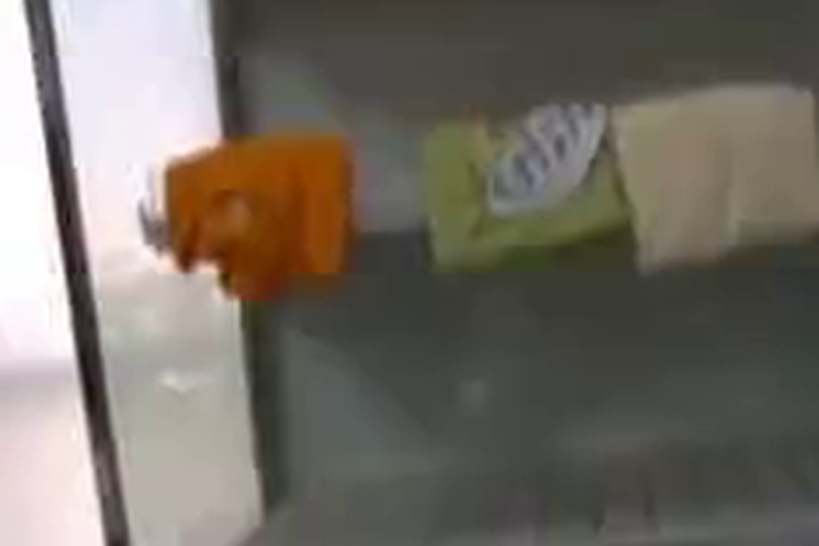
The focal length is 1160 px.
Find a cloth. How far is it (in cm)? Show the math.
Pixel: (726, 176)
Opposite edges: (707, 88), (739, 246)
Size in pixels = sqrt((739 - 707)**2 + (246 - 88)**2) = 161 px
Real size ~ 15.4 cm
Depth = focal length * real size / size in pixels = 1160 * 15.4 / 161 = 111.0 cm
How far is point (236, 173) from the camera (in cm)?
112.4
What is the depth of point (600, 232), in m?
1.105
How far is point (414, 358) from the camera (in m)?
1.513
